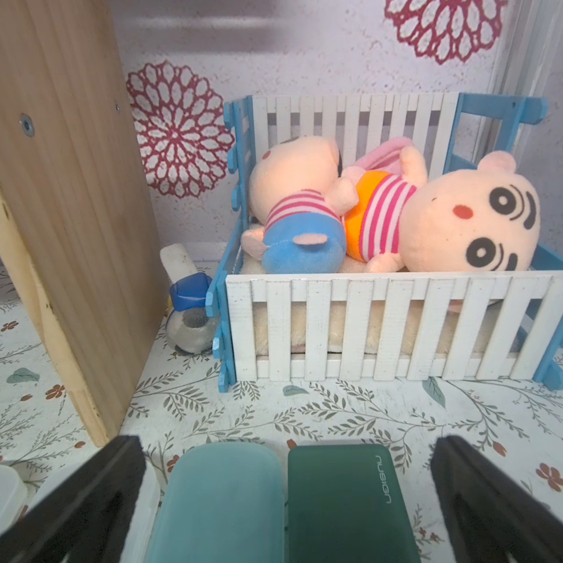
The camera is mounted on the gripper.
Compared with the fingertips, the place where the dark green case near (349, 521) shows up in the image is lower.
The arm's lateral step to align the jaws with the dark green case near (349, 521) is 0.03 m to the right.
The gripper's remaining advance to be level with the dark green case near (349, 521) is 0.04 m.
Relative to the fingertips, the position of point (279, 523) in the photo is lower.
